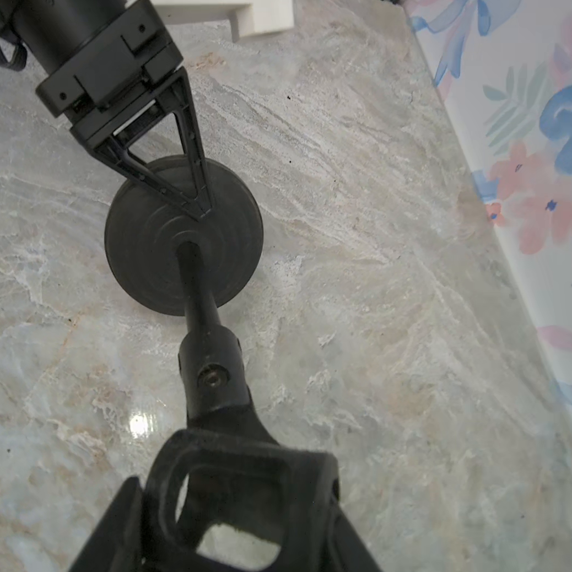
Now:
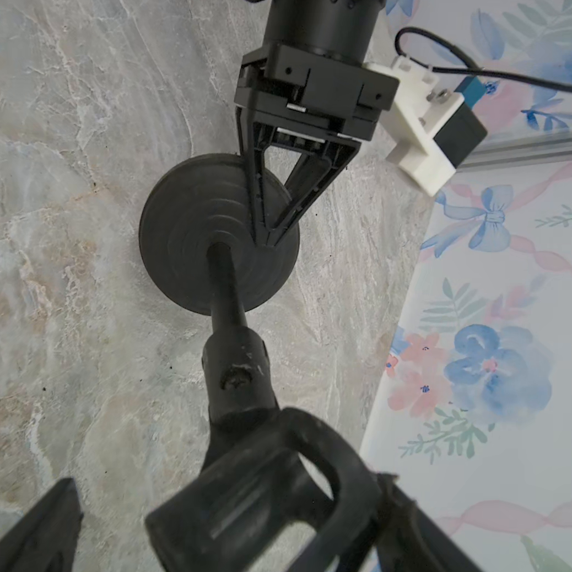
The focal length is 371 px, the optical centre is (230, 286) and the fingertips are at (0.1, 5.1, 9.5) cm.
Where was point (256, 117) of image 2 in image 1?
[92, 144]
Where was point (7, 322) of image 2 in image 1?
[75, 482]
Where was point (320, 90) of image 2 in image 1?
[99, 78]
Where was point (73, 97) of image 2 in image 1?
[8, 274]
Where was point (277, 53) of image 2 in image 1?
[45, 93]
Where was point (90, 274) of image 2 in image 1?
[116, 390]
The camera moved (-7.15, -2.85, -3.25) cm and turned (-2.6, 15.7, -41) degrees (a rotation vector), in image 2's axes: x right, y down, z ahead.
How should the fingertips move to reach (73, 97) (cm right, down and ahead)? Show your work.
In image 1: (8, 274)
Lens distortion: small
With the camera's turn undone = (8, 274) rotated by (2.6, -15.7, 41) degrees = (-65, 37)
Disparity in x = -65 - 73 = -138 px
Pixels from centre = -65 - 230 = -295 px
Depth = (focal length * move right - pixels from centre * move ahead) / disparity = (371 * (-7.15) - (-295) * (-3.25)) / (-138) = (-2652.65 - 958.75) / (-138) = -3611.4 / (-138) = 26.2 cm
Right of the camera: about -11.1 cm
Down from the camera: about -12.4 cm
From the fingertips = (right, down, depth) - fingertips = (-11.1, -12.4, 26.2) - (0.1, 5.1, 9.5) = (-11.2, -17.5, 16.7) cm
Is that point where the fingertips would close? no
